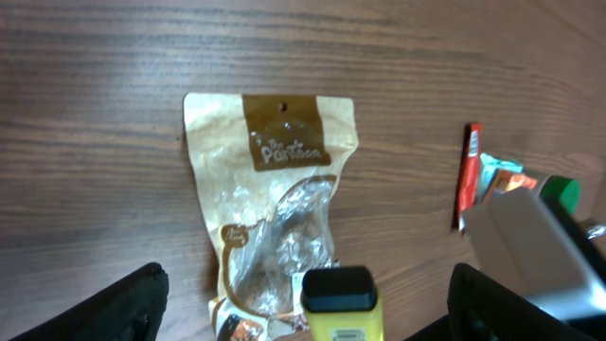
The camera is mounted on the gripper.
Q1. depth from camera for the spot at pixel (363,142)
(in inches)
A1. About 12.5 in

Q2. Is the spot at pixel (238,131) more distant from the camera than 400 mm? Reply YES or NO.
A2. NO

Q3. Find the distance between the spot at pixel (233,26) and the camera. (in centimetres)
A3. About 22.5 cm

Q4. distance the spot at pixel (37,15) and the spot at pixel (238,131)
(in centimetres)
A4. About 12.9 cm

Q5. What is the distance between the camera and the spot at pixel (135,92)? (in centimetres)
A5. About 20.2 cm

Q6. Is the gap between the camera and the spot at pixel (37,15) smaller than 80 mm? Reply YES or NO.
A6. NO

